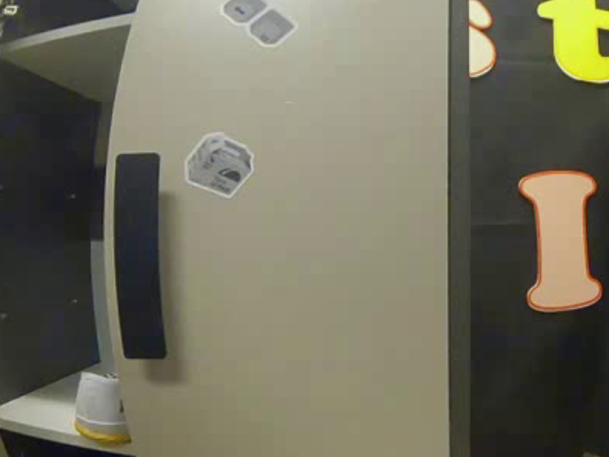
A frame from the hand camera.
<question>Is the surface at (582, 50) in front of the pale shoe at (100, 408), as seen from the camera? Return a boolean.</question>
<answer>False</answer>
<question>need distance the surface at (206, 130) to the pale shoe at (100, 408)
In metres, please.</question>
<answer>The straight-line distance between the surface at (206, 130) and the pale shoe at (100, 408) is 0.272 m.</answer>
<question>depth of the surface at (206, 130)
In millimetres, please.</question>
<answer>The depth of the surface at (206, 130) is 340 mm.</answer>
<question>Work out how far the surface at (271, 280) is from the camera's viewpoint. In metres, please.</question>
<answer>From where the picture was taken, the surface at (271, 280) is about 0.342 m away.</answer>
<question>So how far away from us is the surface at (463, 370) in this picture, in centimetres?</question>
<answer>The camera is separated from the surface at (463, 370) by 34.5 cm.</answer>
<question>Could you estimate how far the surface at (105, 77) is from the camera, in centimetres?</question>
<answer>The estimated depth of the surface at (105, 77) from the camera is 57.3 cm.</answer>
